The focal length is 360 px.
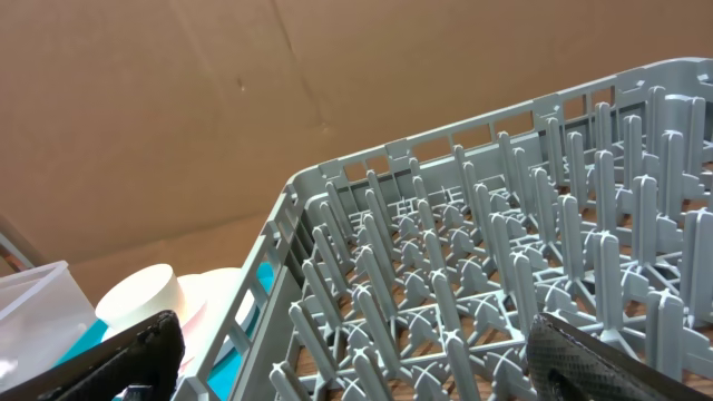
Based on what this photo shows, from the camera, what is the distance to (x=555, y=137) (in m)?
0.43

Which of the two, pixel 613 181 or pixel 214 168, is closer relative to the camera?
pixel 613 181

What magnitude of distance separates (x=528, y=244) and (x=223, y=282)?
1.211ft

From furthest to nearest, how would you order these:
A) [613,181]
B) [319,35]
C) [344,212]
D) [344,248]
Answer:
[319,35]
[344,212]
[344,248]
[613,181]

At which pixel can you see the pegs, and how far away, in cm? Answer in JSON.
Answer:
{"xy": [468, 267], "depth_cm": 32.3}

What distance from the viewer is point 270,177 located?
0.66 m

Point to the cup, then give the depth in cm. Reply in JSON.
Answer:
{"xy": [139, 294], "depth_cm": 35.3}

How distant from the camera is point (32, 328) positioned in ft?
1.41

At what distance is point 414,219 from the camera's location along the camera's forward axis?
0.46 metres

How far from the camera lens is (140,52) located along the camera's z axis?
575 mm

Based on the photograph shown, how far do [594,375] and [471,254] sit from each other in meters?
0.31

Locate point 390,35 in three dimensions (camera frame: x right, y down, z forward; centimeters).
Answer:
(5.3, -23.5, 51.8)

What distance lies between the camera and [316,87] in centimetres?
56.8

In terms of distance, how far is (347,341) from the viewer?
32.3cm

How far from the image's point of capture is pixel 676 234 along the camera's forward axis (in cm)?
28.9

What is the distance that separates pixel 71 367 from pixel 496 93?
571 millimetres

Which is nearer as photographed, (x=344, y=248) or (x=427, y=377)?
(x=427, y=377)

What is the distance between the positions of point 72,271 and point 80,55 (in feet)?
1.54

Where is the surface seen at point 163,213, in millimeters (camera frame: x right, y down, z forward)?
(-387, 29, 732)
